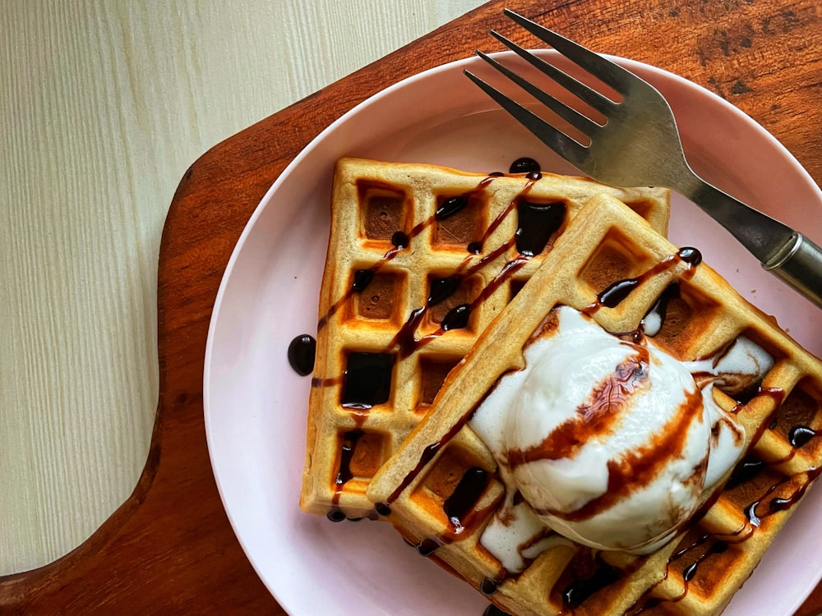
Input: Measure the width of the scoop of vanilla ice cream from the image. (in m) Format: JSON
Output: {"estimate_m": 0.064}
Input: How long is the fork tine seen at (535, 124) please in m? Format: JSON
Output: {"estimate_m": 0.048}
Input: Say which is more distant from the camera: the scoop of vanilla ice cream or the waffle seen at (418, 299). Format: JSON
Output: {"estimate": "waffle"}
